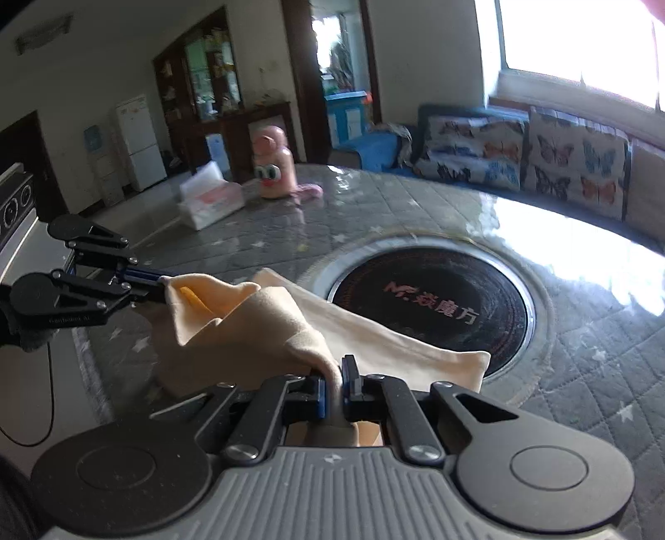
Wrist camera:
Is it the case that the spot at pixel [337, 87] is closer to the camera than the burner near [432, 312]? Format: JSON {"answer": false}
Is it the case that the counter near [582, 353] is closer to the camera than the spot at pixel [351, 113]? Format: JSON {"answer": true}
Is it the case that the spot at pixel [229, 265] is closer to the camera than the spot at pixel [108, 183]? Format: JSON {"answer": true}
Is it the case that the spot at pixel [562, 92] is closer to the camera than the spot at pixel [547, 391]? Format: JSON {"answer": false}
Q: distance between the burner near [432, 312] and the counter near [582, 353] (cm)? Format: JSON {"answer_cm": 18}
